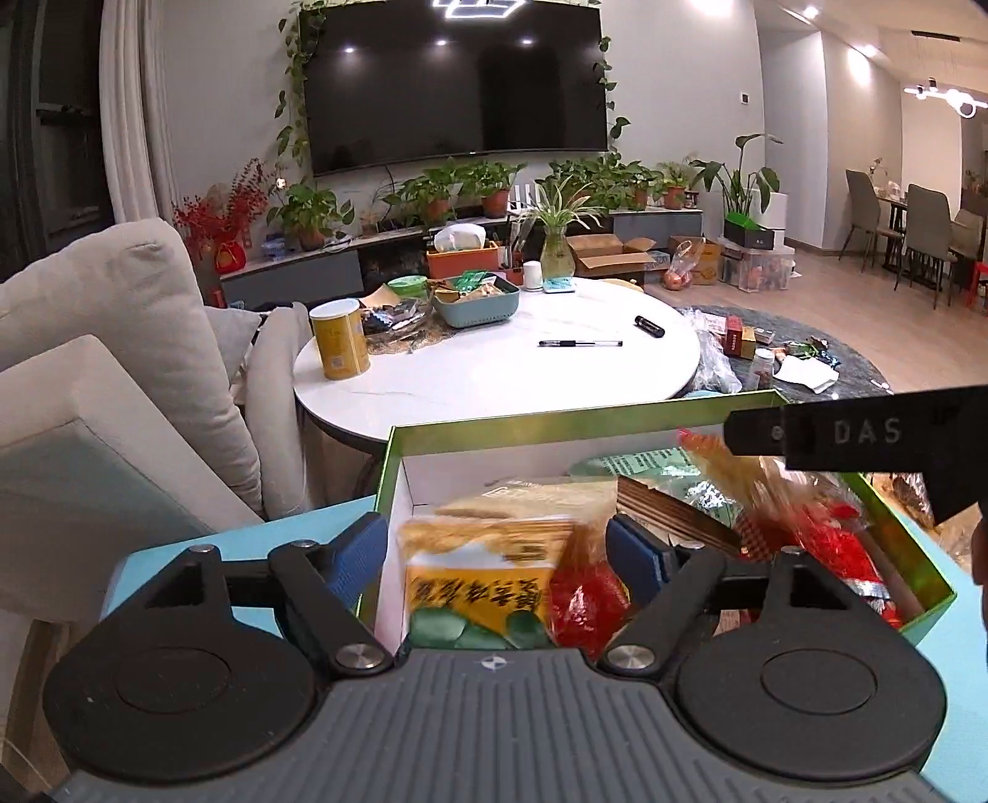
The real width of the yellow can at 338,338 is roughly 8.1 cm.
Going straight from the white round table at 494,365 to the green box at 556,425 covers 45.5 cm.
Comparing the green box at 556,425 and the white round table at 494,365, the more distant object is the white round table.
